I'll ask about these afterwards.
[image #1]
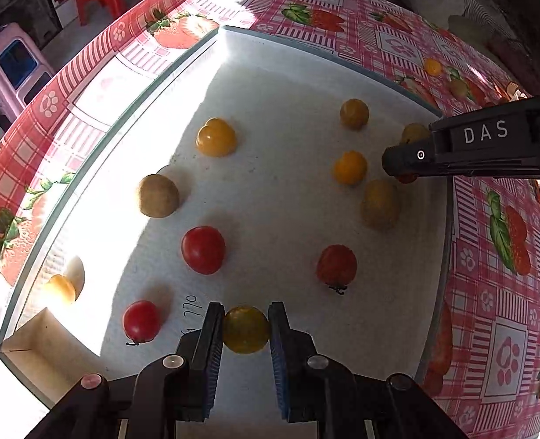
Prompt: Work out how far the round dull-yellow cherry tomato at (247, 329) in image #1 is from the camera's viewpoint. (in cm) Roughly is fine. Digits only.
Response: 10

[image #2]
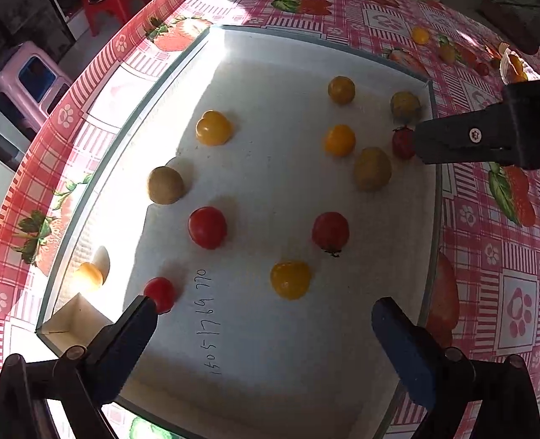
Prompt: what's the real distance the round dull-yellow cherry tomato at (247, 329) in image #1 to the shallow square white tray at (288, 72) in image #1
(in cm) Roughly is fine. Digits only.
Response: 21

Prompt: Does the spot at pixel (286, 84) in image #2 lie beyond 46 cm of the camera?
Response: no

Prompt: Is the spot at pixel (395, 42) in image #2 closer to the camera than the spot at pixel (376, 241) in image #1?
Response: no

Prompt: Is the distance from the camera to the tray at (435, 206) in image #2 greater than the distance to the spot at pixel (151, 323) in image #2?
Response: yes

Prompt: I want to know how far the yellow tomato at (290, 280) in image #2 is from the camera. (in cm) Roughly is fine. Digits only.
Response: 13

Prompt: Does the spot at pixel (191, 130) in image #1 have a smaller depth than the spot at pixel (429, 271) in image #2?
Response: no

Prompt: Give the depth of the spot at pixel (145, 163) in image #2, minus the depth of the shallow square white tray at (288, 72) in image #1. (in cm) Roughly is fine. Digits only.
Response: -4

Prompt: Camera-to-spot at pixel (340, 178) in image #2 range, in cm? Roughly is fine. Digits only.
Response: 17

